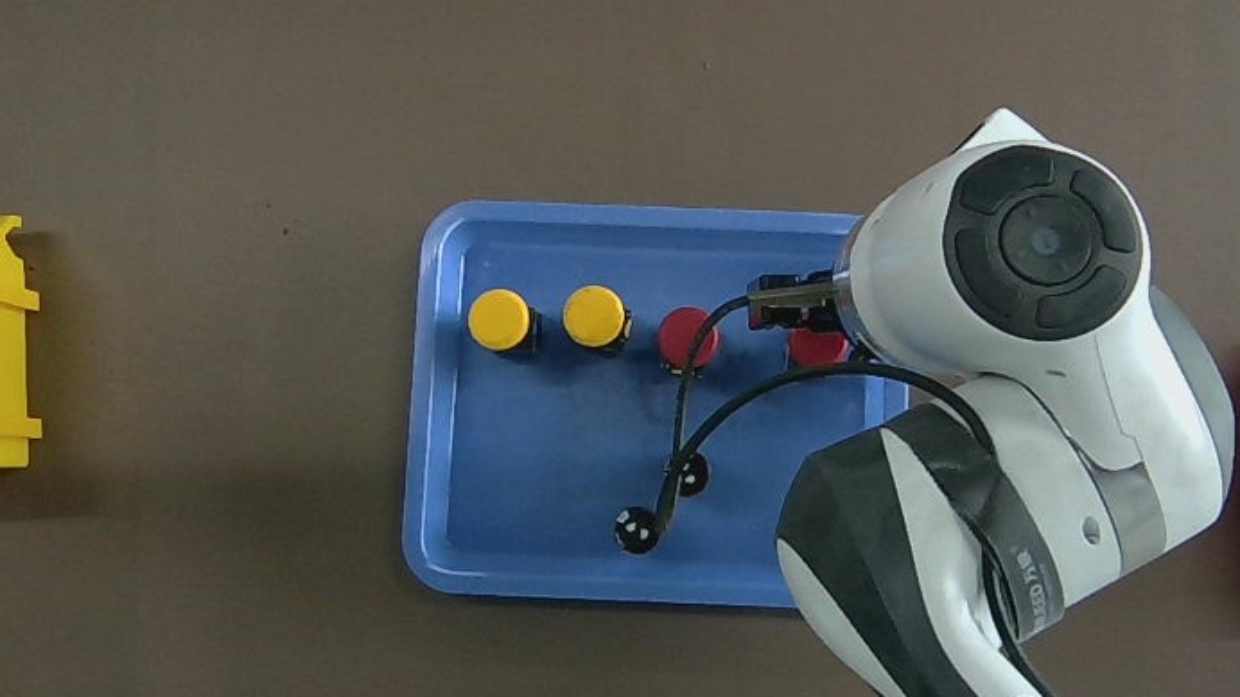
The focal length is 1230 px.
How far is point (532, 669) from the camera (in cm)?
83.7
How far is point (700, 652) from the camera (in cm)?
83.6
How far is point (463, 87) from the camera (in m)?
0.880
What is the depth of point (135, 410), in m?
0.847
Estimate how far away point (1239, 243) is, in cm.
86.7
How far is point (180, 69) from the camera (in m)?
0.878
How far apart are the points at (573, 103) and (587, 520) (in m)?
0.295
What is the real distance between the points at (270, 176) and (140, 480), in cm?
22.8
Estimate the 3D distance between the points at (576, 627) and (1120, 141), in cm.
51.3
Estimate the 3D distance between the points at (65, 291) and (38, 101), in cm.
14.3
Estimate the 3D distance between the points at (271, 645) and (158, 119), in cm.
37.9
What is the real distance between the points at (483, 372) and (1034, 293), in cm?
49.6
